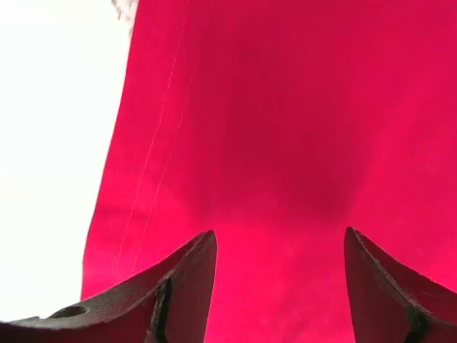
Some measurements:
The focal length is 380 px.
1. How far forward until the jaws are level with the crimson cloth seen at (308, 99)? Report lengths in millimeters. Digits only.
30
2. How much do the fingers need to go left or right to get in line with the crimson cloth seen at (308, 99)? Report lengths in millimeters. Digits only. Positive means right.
11
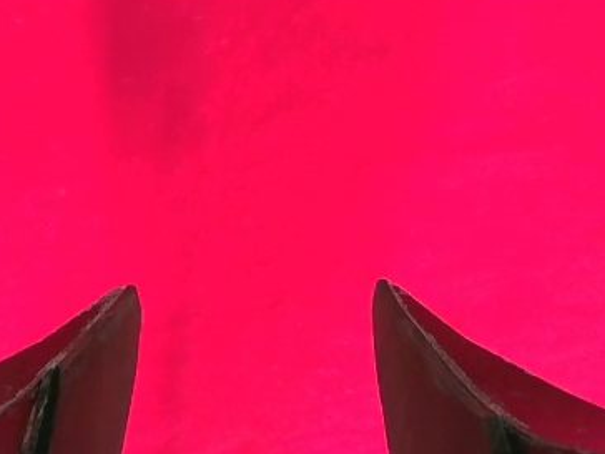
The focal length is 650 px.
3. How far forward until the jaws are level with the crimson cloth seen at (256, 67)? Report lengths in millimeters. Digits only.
107
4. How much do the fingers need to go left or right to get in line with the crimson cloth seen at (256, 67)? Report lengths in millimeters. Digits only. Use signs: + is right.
1
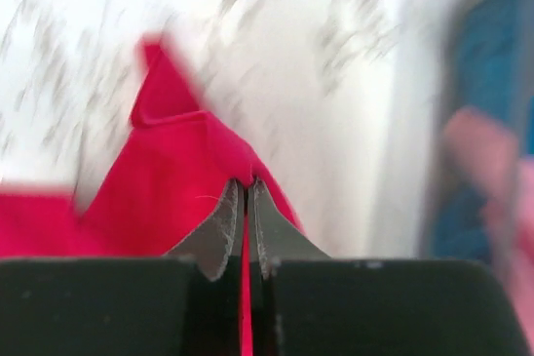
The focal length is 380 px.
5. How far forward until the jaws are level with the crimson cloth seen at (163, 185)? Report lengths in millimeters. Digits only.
40
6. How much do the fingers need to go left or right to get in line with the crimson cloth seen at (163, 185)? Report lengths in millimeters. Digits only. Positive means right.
-49
